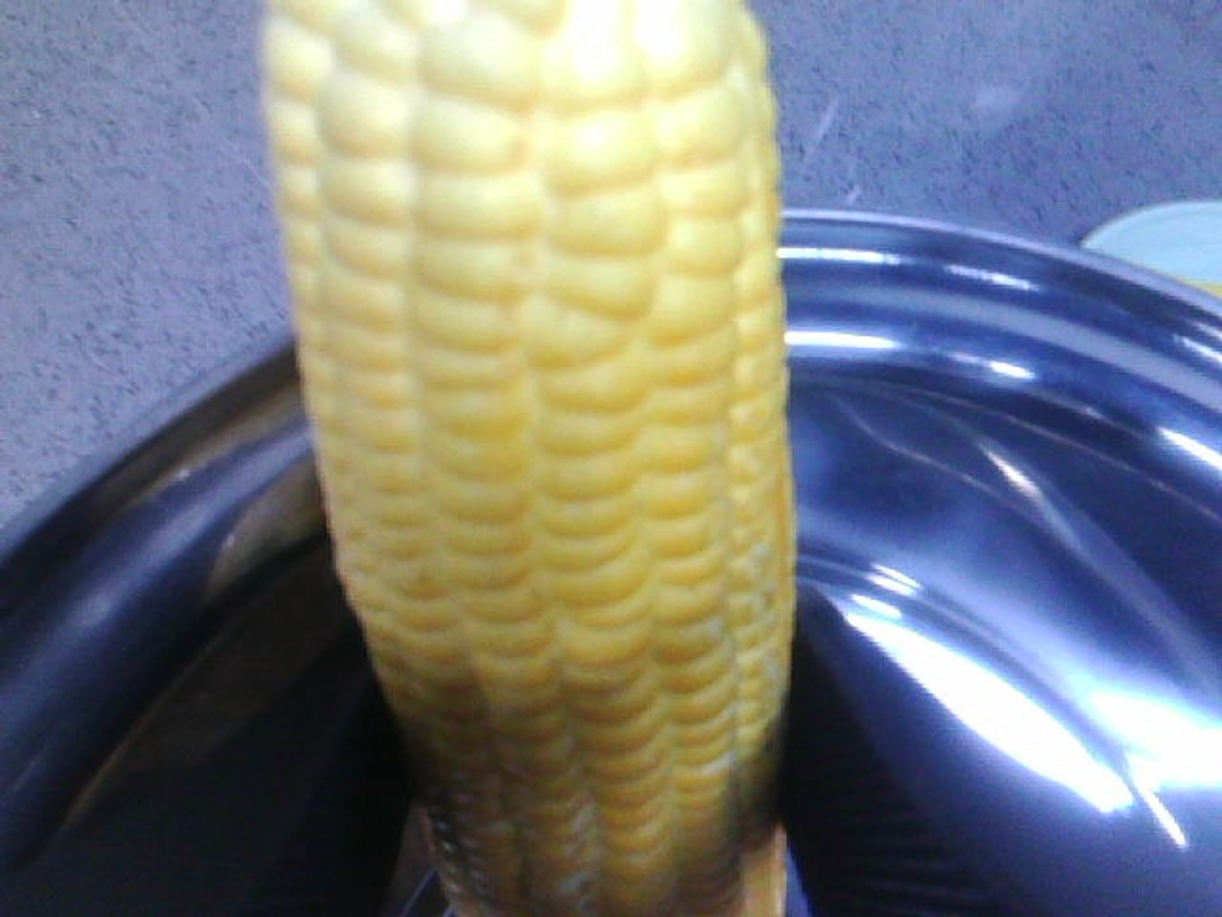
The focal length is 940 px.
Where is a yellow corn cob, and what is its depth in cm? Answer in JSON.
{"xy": [527, 186], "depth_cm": 6.7}
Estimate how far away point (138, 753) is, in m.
0.125
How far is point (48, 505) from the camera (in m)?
0.106
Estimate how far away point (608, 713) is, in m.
0.087
